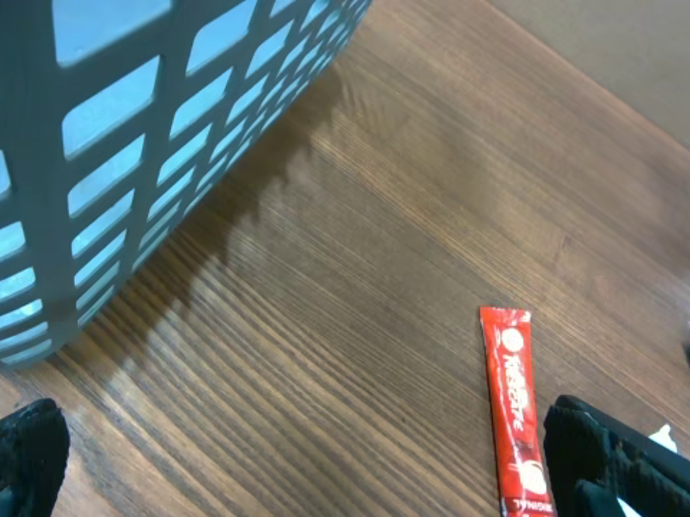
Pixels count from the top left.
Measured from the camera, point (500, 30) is 54 cm away.
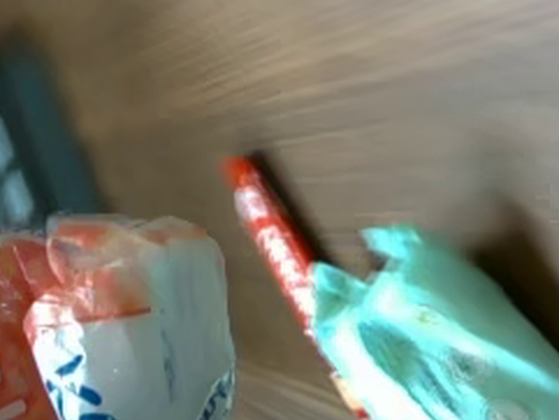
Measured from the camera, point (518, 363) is 22 cm away.
